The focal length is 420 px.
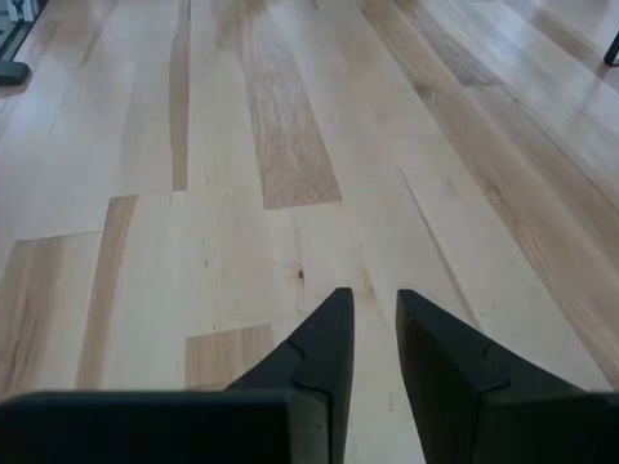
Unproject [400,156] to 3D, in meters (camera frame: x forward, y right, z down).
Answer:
(0.277, 0.061, -0.051)

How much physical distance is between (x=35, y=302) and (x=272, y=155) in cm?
15.4

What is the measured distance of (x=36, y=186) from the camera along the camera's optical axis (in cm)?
25.9

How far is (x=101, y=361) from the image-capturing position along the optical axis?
183 mm

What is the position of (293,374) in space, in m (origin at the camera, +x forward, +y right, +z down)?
(0.062, -0.002, 0.021)

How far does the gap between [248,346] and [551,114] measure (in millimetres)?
290

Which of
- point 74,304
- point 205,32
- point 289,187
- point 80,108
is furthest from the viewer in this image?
point 205,32

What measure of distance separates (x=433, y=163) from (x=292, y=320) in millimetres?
147

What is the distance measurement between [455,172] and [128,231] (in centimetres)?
20.0

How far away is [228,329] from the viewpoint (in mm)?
192

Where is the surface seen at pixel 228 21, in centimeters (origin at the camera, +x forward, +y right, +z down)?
(42.5, -8.0, -21.2)

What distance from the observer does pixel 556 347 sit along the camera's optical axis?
0.183 meters

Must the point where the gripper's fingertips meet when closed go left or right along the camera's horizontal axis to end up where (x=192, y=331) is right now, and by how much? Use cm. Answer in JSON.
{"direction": "left", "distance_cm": 7.0}

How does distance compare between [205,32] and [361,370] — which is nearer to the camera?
[361,370]

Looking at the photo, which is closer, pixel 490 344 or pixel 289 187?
pixel 490 344

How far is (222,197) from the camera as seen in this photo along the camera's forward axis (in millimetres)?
251

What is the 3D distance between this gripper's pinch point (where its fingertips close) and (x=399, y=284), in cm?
10.3

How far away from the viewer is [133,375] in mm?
179

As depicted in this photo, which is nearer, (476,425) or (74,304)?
(476,425)

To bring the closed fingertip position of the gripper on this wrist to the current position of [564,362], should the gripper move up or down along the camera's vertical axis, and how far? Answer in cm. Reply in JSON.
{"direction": "down", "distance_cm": 3.9}

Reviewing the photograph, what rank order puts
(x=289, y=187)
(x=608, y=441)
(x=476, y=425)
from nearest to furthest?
1. (x=608, y=441)
2. (x=476, y=425)
3. (x=289, y=187)

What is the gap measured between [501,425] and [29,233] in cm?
25.3

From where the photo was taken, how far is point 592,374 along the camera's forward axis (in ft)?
0.569

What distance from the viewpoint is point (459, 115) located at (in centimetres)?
31.3

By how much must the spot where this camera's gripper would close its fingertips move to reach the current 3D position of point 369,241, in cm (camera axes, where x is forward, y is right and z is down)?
(11.8, 1.5, -1.4)

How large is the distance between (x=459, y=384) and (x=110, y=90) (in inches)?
13.77

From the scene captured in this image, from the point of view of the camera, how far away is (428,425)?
0.079m
